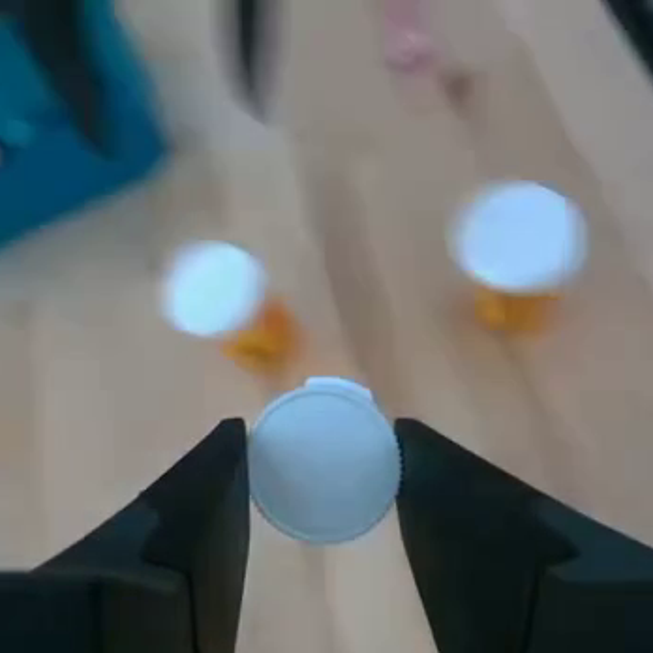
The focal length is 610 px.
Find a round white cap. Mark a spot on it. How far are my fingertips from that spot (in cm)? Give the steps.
Where the fingertips would meet: pixel (326, 450), depth ≈ 11.0 cm
Round white cap: pixel (325, 458), depth ≈ 10.5 cm
Ahead = object depth − fingertip depth = 10.5 − 11.0 = -0.5 cm
Right of the fingertips ≈ -0.1 cm
Down from the fingertips ≈ 0.1 cm
Straight-line distance = √(ahead² + right² + down²) = √((-0.5)² + (-0.1)² + 0.1²) = 0.5 cm
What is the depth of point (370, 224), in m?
0.33
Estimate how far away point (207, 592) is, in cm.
6.8
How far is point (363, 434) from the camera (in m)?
0.10
